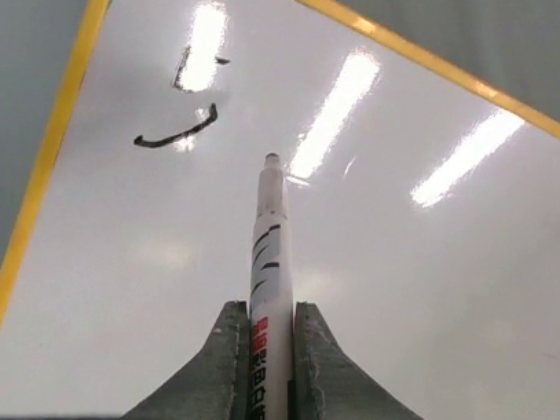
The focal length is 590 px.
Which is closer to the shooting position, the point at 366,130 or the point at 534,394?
the point at 366,130

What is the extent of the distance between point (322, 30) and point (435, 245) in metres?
0.112

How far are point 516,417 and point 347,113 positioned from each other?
21.9 centimetres

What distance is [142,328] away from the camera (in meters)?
0.251

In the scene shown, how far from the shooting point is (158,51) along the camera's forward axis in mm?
210

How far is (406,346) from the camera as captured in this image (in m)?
0.293

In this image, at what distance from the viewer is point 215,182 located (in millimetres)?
235

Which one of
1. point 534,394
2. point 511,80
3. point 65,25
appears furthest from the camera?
point 511,80

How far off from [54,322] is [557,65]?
2.264 feet

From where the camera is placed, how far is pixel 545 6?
2.502ft

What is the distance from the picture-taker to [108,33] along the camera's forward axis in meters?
0.203

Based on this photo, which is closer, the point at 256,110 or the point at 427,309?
the point at 256,110

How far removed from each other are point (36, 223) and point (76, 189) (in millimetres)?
20

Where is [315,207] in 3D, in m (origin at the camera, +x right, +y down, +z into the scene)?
(0.015, -0.001, 0.250)

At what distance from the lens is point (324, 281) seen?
26.5cm

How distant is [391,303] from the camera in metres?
0.279

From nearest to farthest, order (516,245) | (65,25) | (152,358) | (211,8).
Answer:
(211,8)
(152,358)
(516,245)
(65,25)

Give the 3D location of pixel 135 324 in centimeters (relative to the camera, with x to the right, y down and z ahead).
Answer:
(-6.1, 4.9, 25.0)

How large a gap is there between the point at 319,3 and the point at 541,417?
274mm

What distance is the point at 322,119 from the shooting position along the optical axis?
9.27 inches

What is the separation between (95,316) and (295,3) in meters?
0.146

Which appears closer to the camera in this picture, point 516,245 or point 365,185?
point 365,185

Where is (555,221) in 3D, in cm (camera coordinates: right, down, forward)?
(13.4, 0.5, 28.6)
